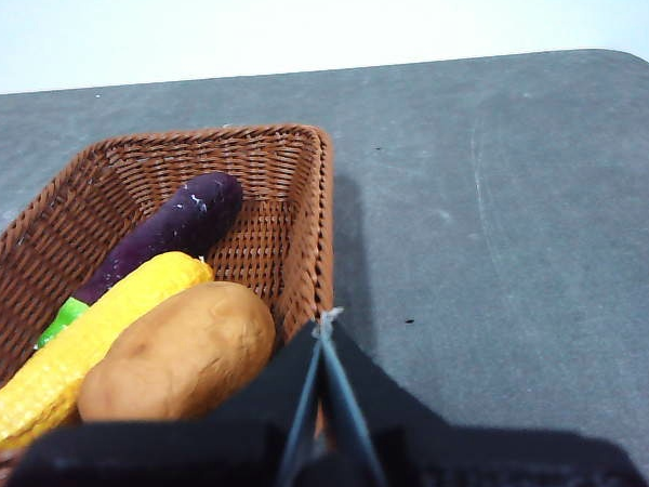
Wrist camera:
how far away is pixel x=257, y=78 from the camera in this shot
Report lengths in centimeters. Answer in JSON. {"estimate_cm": 69.4}
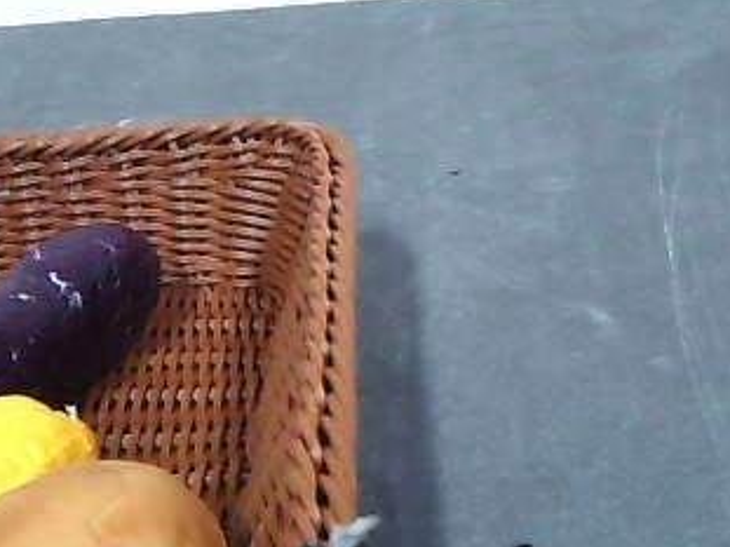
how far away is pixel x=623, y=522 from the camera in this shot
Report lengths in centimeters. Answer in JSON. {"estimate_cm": 29.1}
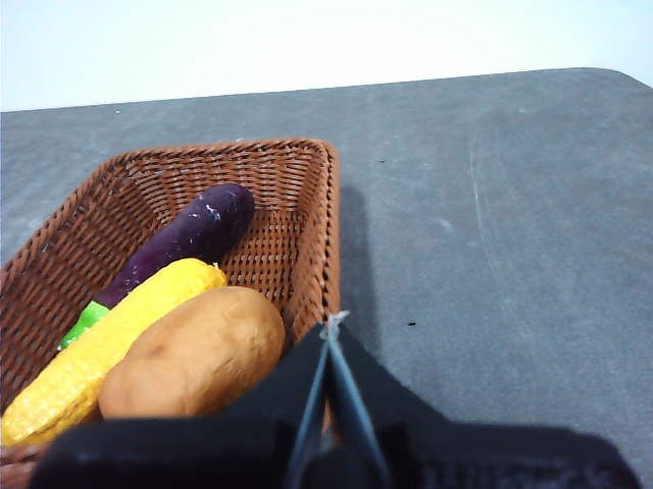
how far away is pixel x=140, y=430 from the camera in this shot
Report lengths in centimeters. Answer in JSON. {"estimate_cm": 5.6}
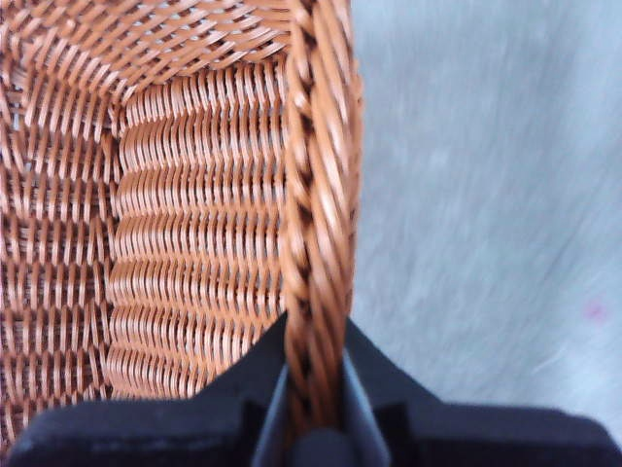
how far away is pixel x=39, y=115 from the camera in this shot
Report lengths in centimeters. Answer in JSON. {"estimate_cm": 23.7}
